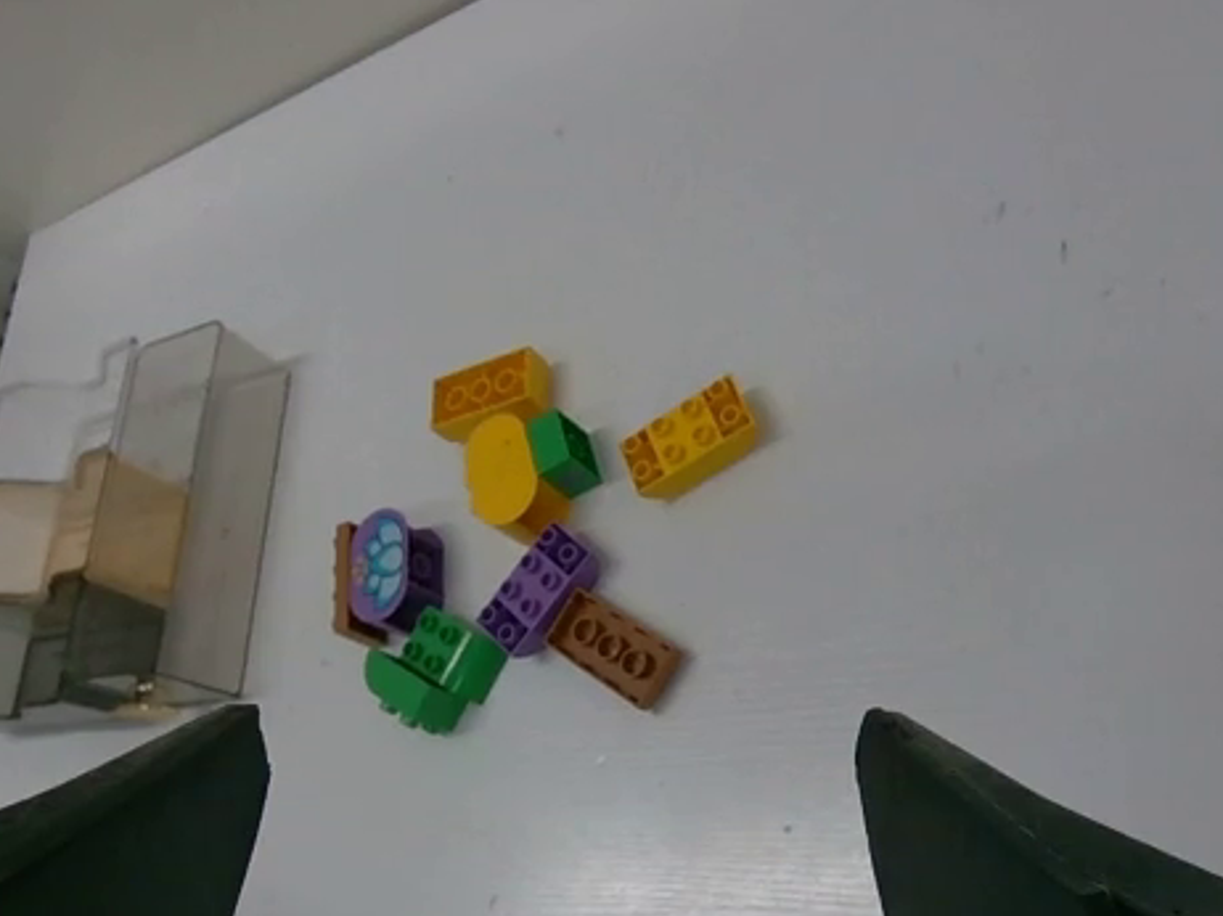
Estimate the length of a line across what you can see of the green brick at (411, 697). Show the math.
Physical size: about 5.2 cm
Endpoints: (367, 670), (455, 725)
Apparent size = sqrt((455 - 367)^2 + (725 - 670)^2) = 104 px
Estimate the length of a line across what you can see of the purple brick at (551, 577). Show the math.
Physical size: about 6.2 cm
Endpoints: (499, 641), (582, 541)
Apparent size = sqrt((582 - 499)^2 + (641 - 541)^2) = 130 px
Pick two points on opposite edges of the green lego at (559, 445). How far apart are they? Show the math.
Physical size: about 4.2 cm
Endpoints: (548, 411), (576, 493)
Apparent size = sqrt((576 - 548)^2 + (493 - 411)^2) = 87 px
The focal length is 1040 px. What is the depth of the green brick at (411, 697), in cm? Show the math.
Distance = focal length * physical size / apparent size = 1040 * 5.2 / 104 = 52.0 cm
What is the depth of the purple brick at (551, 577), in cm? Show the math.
Distance = focal length * physical size / apparent size = 1040 * 6.2 / 130 = 49.6 cm
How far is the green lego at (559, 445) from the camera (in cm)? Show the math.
Distance = focal length * physical size / apparent size = 1040 * 4.2 / 87 = 50.2 cm
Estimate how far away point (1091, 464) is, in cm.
40.0
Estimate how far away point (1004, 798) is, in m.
0.107
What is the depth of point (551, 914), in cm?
46.3
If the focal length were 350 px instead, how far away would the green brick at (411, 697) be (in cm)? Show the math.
Distance = focal length * physical size / apparent size = 350 * 5.2 / 104 = 17.5 cm
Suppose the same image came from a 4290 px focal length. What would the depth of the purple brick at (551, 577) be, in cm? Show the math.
Distance = focal length * physical size / apparent size = 4290 * 6.2 / 130 = 204.6 cm
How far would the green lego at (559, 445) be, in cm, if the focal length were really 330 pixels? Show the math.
Distance = focal length * physical size / apparent size = 330 * 4.2 / 87 = 15.9 cm
